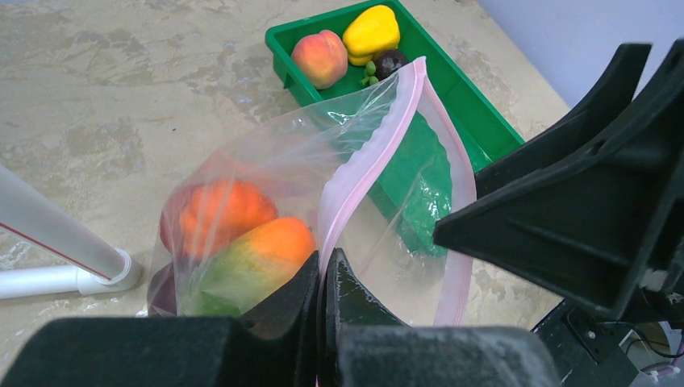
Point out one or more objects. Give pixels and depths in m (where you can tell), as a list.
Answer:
- orange fruit (218, 211)
- white pipe (56, 233): 0.206 m
- pepper (371, 33): 0.516 m
- pink zipper (385, 160)
- tray (476, 113): 0.533 m
- bag (274, 153)

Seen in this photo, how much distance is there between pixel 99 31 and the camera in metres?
0.462

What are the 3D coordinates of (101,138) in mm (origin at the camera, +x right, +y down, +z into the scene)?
(-290, -69, 404)

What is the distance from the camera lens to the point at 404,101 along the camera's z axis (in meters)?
0.168

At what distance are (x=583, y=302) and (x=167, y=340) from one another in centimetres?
16.3

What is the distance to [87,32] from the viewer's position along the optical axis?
45.7 cm

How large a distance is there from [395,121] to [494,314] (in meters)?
0.382

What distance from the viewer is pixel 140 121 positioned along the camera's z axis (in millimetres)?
425

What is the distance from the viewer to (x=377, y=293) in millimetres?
416

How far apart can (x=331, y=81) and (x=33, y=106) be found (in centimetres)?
35.5

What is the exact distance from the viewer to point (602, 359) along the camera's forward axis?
0.452 metres

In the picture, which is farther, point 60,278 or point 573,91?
point 573,91

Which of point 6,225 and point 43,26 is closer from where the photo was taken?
point 6,225

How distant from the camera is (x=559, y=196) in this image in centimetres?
14.3

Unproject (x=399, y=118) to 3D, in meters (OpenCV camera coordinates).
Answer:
(0.024, -0.036, 0.161)

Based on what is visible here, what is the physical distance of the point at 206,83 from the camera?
0.473 m

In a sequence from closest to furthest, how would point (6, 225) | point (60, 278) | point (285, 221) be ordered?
point (6, 225)
point (285, 221)
point (60, 278)

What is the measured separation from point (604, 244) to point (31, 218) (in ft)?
0.904
